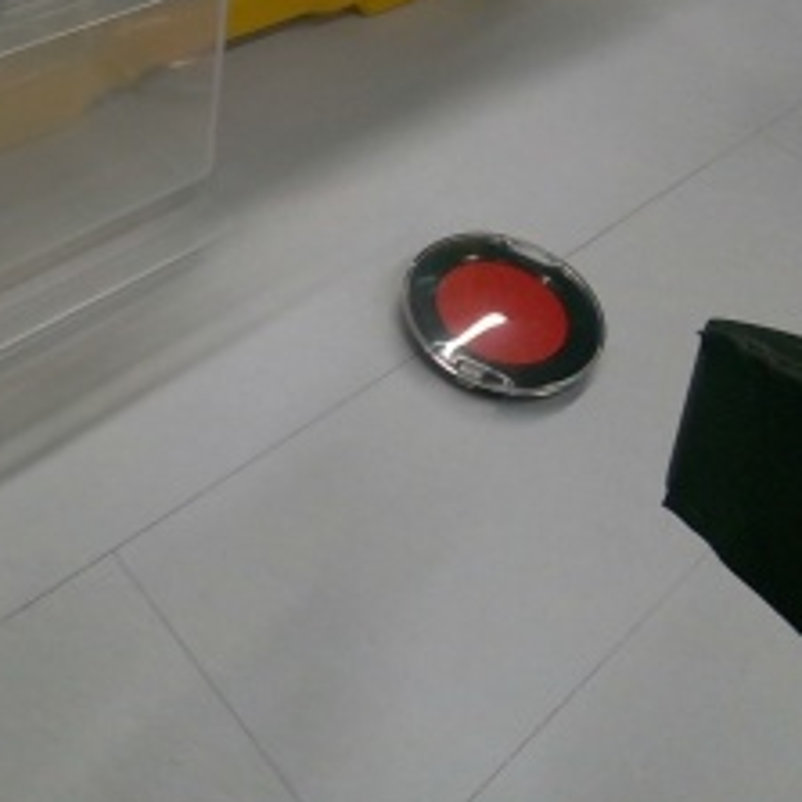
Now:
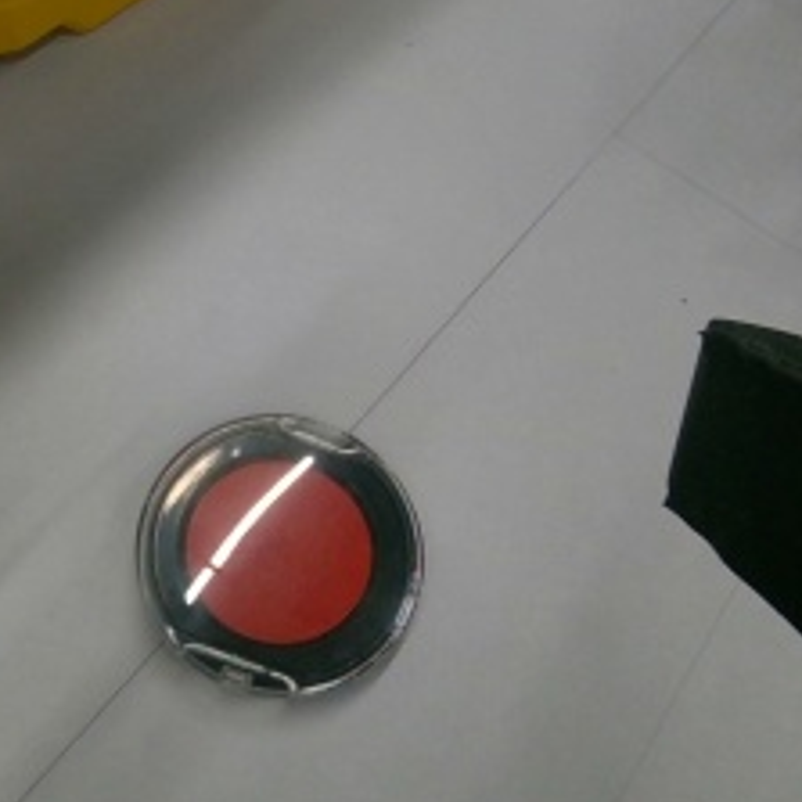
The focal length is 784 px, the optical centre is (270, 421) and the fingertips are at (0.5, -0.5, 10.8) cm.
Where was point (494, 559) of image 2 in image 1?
[655, 355]
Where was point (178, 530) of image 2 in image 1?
[431, 291]
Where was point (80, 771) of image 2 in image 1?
[352, 415]
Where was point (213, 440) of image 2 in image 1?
[458, 244]
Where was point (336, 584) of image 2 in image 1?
[542, 337]
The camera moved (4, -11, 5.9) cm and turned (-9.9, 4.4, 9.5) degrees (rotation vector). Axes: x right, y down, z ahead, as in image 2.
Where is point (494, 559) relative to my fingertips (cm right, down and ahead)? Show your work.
In image 1: (655, 355)
Lens distortion: small
Without the rotation = (655, 355) rotated by (9.9, -4.4, -9.5) degrees = (568, 161)
Parallax in y = 161 - 559 = -398 px
Pixels from centre = 161 - 421 = -260 px
Depth = (focal length · move down - pixels from centre · move ahead) / parallax = (784 · (-11) - (-260) · 5.9) / (-398) = (-8624 - (-1534)) / (-398) = -7090 / (-398) = 17.8 cm
Right of the camera = (x - centre x) · depth / focal length = (494 - 270) · 17.8 / 784 = 5.1 cm
Down from the camera = (y - centre y) · depth / focal length = (559 - 421) · 17.8 / 784 = 3.1 cm
From the fingertips = (right, down, depth) - fingertips = (5.1, 3.1, 17.8) - (0.5, -0.5, 10.8) = (4.6, 3.6, 7.0) cm
If I closed now, would that point be between the fingertips? no
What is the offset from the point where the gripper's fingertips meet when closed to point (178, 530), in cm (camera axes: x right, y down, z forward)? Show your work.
In image 1: (431, 291)
Lens distortion: small
Without the rotation = (431, 291) rotated by (9.9, -4.4, -9.5) degrees = (340, 128)
Parallax in y = 128 - 530 = -402 px
Pixels from centre = 128 - 421 = -293 px
Depth = (focal length · move down - pixels from centre · move ahead) / parallax = (784 · (-11) - (-293) · 5.9) / (-402) = (-8624 - (-1728.7)) / (-402) = -6895.3 / (-402) = 17.2 cm
Right of the camera = (x - centre x) · depth / focal length = (178 - 270) · 17.2 / 784 = -2.0 cm
Down from the camera = (y - centre y) · depth / focal length = (530 - 421) · 17.2 / 784 = 2.4 cm
From the fingertips = (right, down, depth) - fingertips = (-2.0, 2.4, 17.2) - (0.5, -0.5, 10.8) = (-2.5, 2.9, 6.4) cm
If I closed now, would that point be between the fingertips? no
